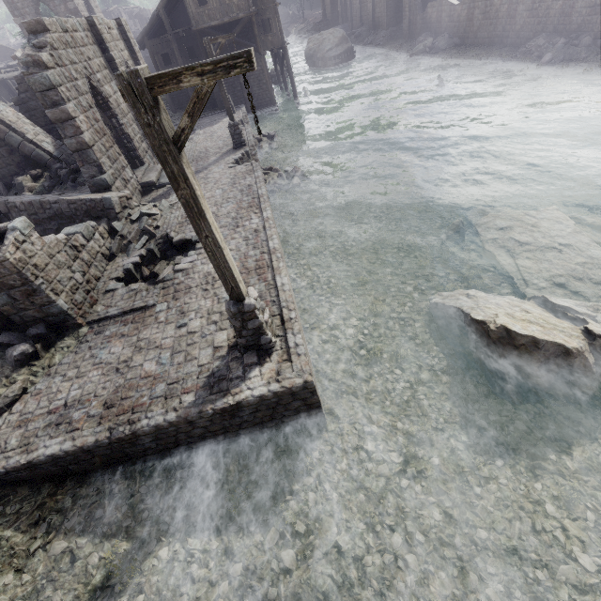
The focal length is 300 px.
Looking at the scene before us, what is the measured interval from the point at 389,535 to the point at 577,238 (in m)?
9.86

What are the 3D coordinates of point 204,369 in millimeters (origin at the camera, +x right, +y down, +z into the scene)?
(-2022, 1450, 6312)

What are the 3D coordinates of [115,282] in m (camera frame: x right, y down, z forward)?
(-5.90, -0.58, 9.55)

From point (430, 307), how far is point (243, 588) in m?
7.29

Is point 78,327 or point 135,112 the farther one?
point 78,327

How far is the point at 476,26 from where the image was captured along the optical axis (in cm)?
2780

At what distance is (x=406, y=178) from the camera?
14781mm

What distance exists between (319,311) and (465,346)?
3.98m

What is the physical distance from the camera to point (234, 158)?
52.1ft

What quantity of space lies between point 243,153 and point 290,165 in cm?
333

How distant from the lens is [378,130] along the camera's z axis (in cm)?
2080

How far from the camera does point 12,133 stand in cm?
1634

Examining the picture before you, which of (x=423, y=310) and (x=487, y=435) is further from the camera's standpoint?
(x=423, y=310)

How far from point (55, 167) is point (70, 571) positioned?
64.7 ft

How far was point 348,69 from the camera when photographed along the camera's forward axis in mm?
37688

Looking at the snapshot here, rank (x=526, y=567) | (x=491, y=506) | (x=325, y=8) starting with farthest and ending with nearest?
(x=325, y=8)
(x=491, y=506)
(x=526, y=567)

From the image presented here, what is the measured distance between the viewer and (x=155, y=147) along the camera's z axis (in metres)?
3.80

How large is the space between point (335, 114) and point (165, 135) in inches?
1041

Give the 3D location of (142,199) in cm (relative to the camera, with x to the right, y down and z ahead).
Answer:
(-761, -486, 1446)

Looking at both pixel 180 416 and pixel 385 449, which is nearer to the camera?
pixel 180 416

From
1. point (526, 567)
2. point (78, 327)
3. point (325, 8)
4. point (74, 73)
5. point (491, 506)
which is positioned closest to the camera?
point (526, 567)

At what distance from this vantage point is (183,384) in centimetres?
615

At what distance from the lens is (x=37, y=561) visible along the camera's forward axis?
520 centimetres
